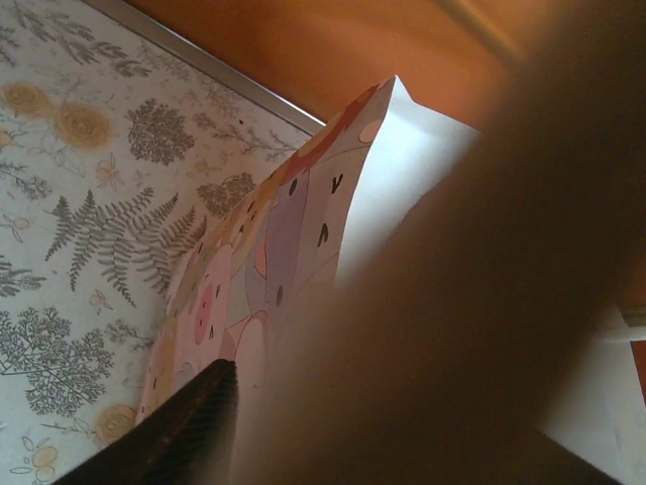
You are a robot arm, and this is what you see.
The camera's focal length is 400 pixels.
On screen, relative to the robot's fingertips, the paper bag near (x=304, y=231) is higher.
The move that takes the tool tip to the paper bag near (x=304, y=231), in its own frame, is 0.01 metres left, 0.02 metres up and 0.04 metres forward.
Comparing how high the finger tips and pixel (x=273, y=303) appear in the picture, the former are lower.
